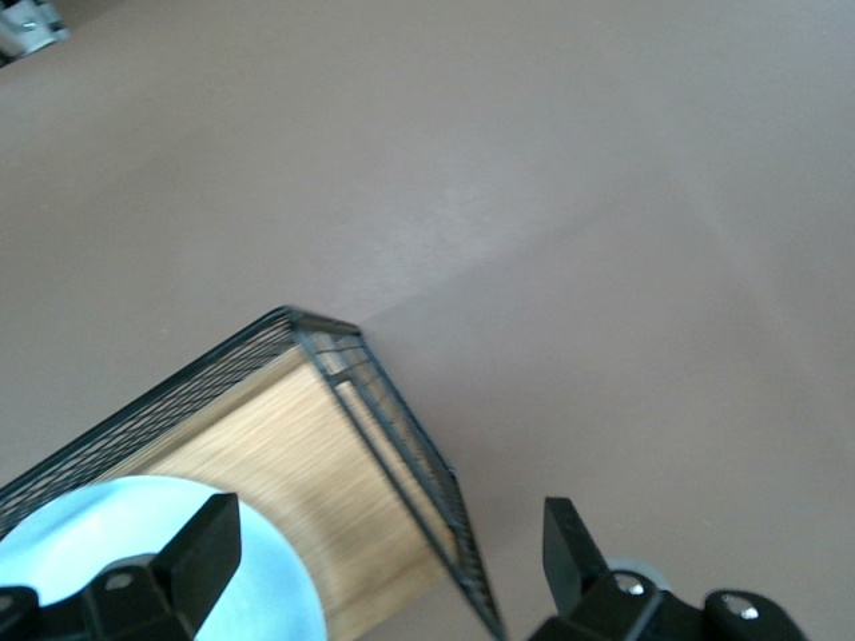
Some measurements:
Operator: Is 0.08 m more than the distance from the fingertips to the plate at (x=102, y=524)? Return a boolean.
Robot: False
